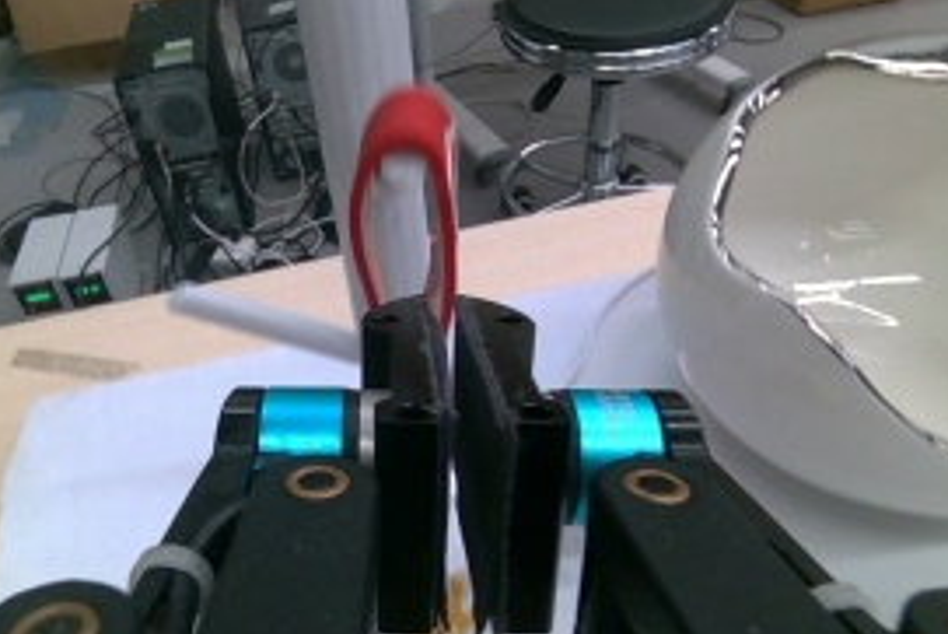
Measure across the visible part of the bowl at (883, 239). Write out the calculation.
Physical size ≈ 12.0 cm
Edges: (883, 43), (883, 506)
Size in pixels = 506 - 43 = 463 px
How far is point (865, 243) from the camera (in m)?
0.25
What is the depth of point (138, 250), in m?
1.54
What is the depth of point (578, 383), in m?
0.27
